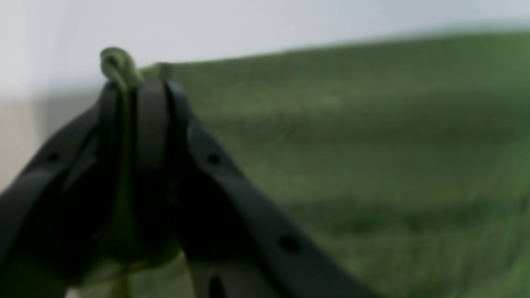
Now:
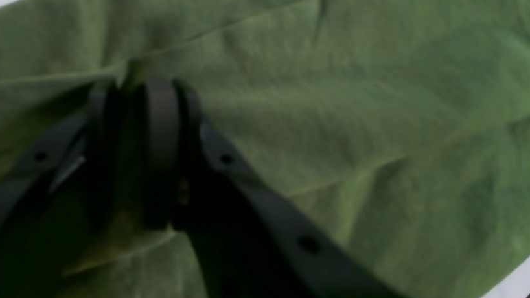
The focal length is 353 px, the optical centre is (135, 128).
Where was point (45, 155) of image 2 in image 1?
on the gripper
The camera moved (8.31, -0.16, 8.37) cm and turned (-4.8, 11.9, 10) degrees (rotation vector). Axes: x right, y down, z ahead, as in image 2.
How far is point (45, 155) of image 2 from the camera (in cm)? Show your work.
Match in image 1: it moves with the camera, so can't triangulate
Depth ≈ 8.5 cm
